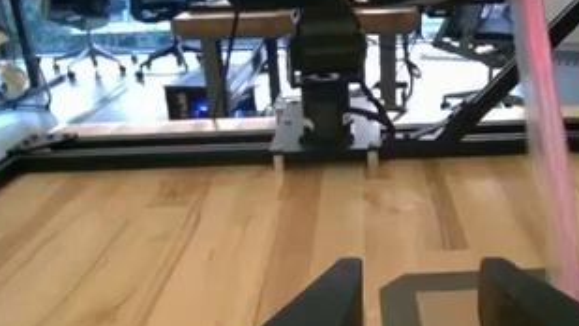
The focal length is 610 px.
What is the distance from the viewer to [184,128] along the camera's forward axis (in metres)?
0.861

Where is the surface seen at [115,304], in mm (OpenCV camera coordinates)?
(-130, 108, 477)

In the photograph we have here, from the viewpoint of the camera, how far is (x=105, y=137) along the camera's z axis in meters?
0.816

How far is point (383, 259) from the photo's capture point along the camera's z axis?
0.500 metres

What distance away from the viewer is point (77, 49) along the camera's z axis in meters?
4.407

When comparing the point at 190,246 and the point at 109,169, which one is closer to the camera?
the point at 190,246

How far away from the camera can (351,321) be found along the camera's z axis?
8.3 centimetres

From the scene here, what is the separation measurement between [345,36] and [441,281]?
1.034ft

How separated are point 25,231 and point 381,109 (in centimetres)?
40.1

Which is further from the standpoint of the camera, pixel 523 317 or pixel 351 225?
pixel 351 225

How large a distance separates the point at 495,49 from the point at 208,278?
9.321ft

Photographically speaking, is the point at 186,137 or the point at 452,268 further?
the point at 186,137

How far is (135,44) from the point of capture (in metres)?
4.372

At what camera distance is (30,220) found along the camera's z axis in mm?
640

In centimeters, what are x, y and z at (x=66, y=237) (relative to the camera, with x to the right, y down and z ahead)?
(-20.5, 7.0, 59.5)

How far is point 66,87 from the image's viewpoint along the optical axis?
4432 mm

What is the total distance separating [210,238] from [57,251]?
13.5 cm

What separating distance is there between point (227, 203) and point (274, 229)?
0.085 m

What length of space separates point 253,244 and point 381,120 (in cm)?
25.5

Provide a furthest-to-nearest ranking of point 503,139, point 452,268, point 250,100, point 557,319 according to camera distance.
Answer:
point 250,100 → point 503,139 → point 452,268 → point 557,319

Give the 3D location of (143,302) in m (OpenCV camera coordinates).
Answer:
(-0.109, 0.107, 0.476)

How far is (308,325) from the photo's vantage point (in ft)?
0.255

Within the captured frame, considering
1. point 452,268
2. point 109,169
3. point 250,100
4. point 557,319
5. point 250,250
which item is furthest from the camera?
point 250,100
